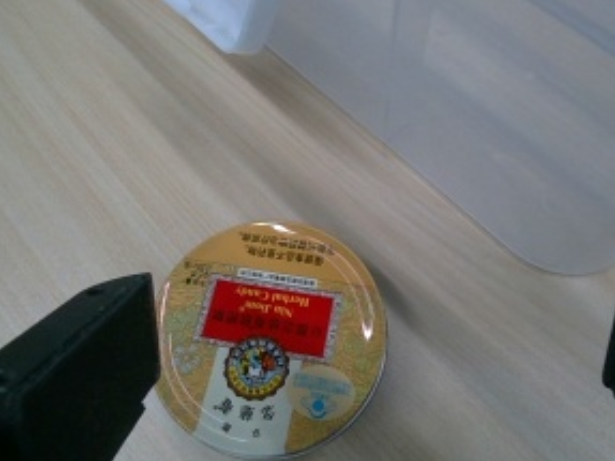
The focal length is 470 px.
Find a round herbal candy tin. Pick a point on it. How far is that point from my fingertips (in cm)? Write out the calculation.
Where the fingertips would meet: pixel (370, 282), depth ≈ 11.2 cm
Round herbal candy tin: pixel (273, 309), depth ≈ 13.8 cm
Forward = object depth − fingertip depth = 13.8 − 11.2 = 2.6 cm
Right of the fingertips ≈ -2.7 cm
Down from the fingertips ≈ 1.0 cm
Total distance = √(forward² + right² + down²) = √(2.6² + (-2.7)² + 1.0²) = 3.9 cm
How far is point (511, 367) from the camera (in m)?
0.153
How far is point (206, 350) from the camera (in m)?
0.134
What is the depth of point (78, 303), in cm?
7.4
